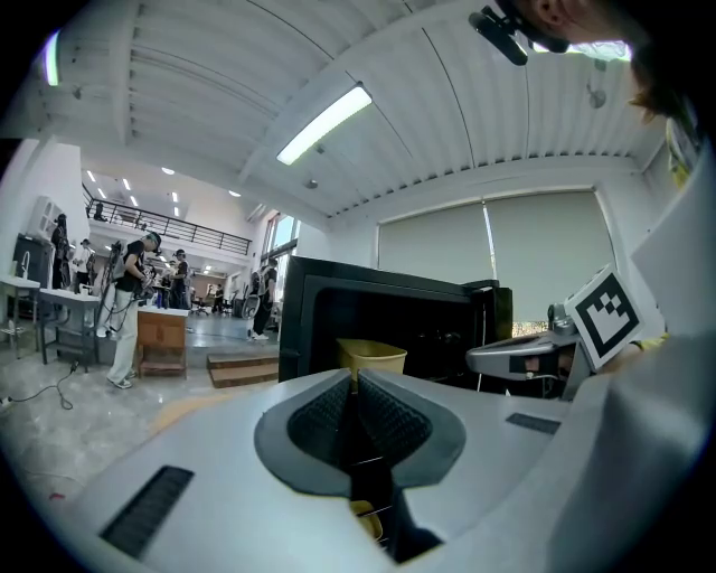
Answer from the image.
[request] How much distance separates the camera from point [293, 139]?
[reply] 1.21 meters
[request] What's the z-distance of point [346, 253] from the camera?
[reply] 2.95 meters
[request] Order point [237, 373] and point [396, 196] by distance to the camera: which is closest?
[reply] point [237, 373]
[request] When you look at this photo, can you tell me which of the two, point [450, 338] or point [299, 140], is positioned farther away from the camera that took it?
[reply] point [299, 140]
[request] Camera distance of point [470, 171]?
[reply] 1.68 meters
